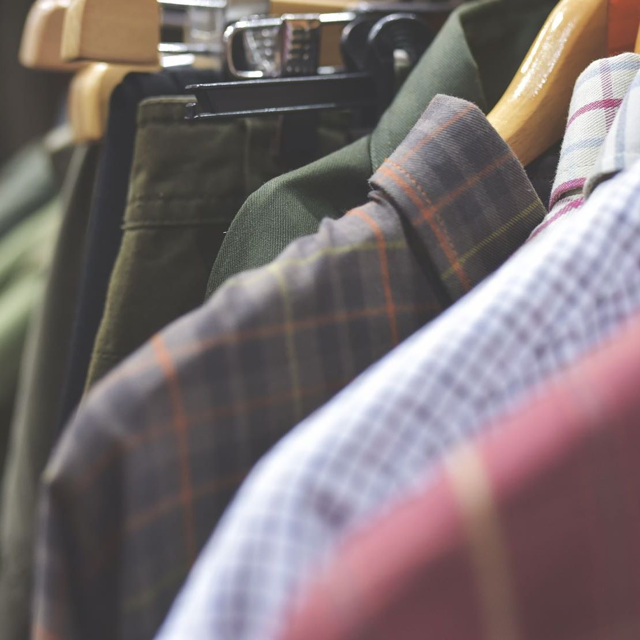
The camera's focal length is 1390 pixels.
> How much more distant than the spot at <348, 242> is the spot at <410, 108>? A rough figure will do.
Approx. 10cm.
> The shirt collar at <459, 193>: more than 26cm from the lens or not? (Y/N)
Y.
> If I'm looking through this camera, how far away is the spot at <313, 390>? A rough figure will do.
Approx. 52cm.
> Find out if the spot at <476, 219> is farther than 30cm from the camera
(Y/N)
Y.
